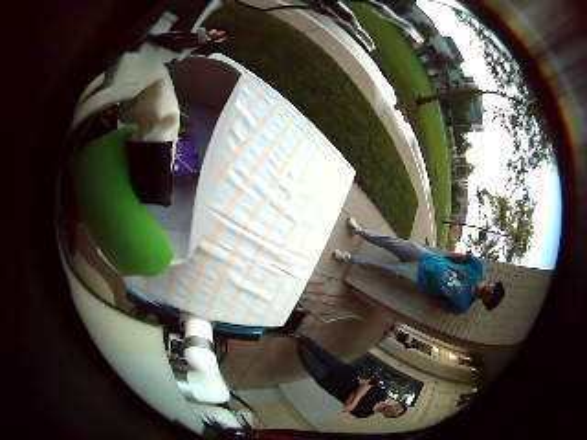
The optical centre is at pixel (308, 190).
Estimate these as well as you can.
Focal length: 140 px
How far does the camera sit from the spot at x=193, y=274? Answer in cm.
26.9 centimetres
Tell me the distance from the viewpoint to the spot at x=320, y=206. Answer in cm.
48.3 centimetres
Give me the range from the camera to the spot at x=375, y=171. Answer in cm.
188.8 centimetres
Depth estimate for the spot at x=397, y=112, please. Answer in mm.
2342 millimetres
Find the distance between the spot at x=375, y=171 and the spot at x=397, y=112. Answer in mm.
1879 millimetres
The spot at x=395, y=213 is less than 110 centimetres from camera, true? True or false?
false
